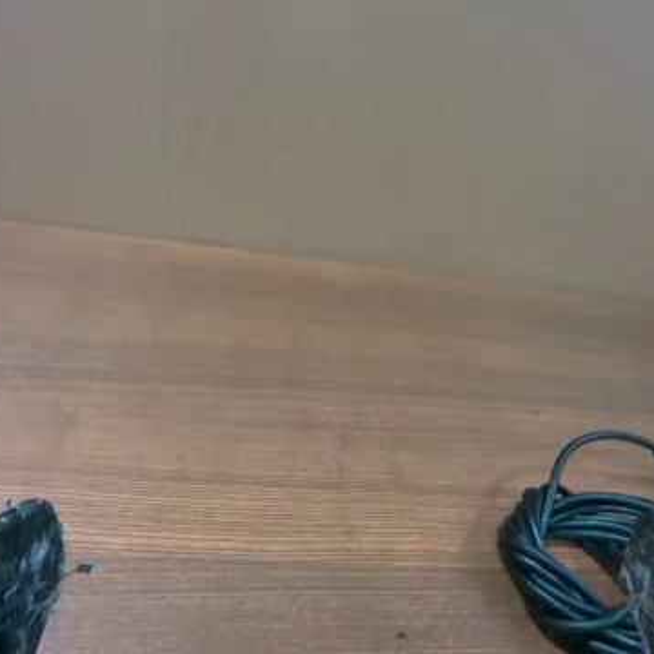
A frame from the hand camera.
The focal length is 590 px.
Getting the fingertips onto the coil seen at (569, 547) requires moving 13 cm to the right, 19 cm down and 18 cm forward.
